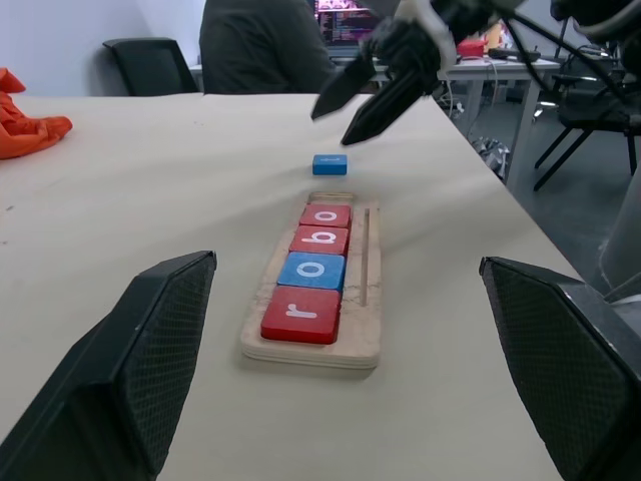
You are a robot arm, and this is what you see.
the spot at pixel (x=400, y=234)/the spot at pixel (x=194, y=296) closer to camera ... the spot at pixel (x=194, y=296)
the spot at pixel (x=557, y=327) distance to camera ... 2.8 inches
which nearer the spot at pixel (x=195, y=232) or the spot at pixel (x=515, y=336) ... the spot at pixel (x=515, y=336)
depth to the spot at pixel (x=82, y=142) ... 18.0 inches
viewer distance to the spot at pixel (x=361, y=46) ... 12.5 inches
